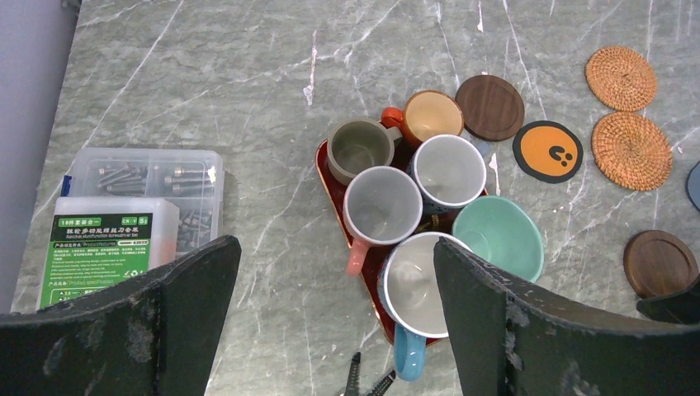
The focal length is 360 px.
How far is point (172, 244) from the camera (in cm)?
31.2
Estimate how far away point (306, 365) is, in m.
0.354
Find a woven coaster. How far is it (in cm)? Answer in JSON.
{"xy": [621, 77], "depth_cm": 47.5}
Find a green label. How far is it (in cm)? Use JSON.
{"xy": [98, 252], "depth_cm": 27.8}
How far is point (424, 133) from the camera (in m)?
0.365
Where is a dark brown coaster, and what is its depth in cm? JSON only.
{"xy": [487, 98], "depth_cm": 44.3}
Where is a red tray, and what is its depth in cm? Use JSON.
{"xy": [433, 223], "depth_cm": 40.0}
